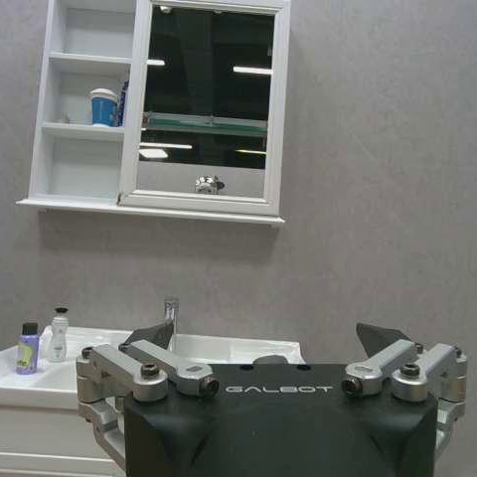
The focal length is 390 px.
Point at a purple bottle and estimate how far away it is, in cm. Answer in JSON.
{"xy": [29, 338], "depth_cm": 93.6}
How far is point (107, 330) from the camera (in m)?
1.224
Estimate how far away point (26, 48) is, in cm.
126.2
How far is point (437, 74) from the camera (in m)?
1.279
